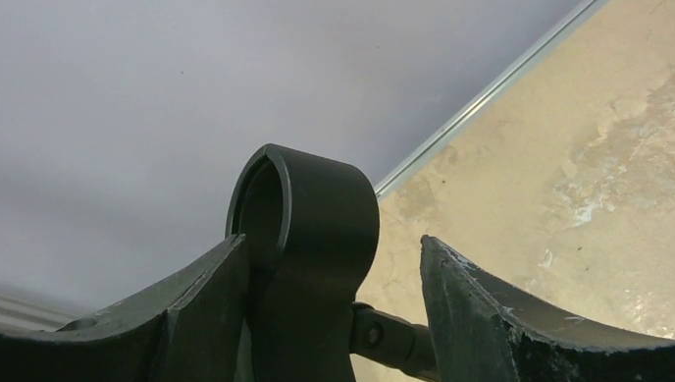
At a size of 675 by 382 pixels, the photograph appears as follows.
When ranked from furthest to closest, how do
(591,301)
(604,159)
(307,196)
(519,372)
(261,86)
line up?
1. (261,86)
2. (604,159)
3. (591,301)
4. (307,196)
5. (519,372)

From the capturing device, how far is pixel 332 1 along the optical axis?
0.398 m

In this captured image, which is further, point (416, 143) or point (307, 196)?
point (416, 143)

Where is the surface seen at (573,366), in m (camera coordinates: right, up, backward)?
(0.031, -0.023, -0.056)

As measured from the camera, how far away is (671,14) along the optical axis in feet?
1.103

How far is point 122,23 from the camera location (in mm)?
368

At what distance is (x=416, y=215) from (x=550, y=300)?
155mm

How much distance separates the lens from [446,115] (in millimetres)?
500

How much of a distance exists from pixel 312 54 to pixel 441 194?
0.188m

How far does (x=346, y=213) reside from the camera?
5.94 inches

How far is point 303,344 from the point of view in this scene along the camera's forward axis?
0.488 ft

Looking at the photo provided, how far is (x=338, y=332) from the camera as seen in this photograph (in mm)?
156

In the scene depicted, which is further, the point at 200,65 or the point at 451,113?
the point at 451,113

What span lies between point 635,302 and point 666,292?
1.8 cm

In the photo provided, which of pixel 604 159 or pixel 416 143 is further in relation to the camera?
pixel 416 143

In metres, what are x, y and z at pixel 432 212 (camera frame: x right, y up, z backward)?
(0.092, -0.021, -0.414)

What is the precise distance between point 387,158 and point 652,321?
0.320 meters

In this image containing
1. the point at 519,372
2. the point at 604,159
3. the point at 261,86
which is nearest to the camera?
the point at 519,372

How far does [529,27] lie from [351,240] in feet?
1.347

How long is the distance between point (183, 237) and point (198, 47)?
0.242m

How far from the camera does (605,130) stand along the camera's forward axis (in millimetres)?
330

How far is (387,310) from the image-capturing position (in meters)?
0.396

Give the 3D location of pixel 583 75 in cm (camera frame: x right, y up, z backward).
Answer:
(21.3, 10.0, -36.6)
